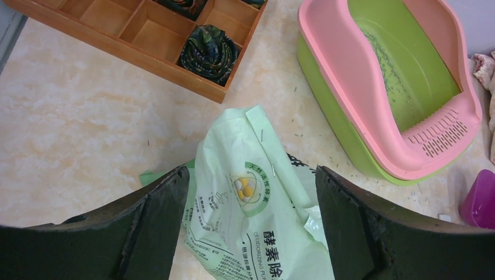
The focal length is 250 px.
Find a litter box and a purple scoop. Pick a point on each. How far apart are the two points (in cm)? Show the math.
Litter box: at (413, 128), depth ≈ 42.4 cm
Purple scoop: at (478, 204), depth ≈ 49.3 cm
Offset across the image ≈ 22.9 cm
Depth offset = 49.3 − 42.4 = 6.9 cm
Distance = √(offset across the image² + depth offset²) = √(22.9² + 6.9²) = 23.9 cm
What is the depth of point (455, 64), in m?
0.47
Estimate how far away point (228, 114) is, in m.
0.23
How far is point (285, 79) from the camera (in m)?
0.48
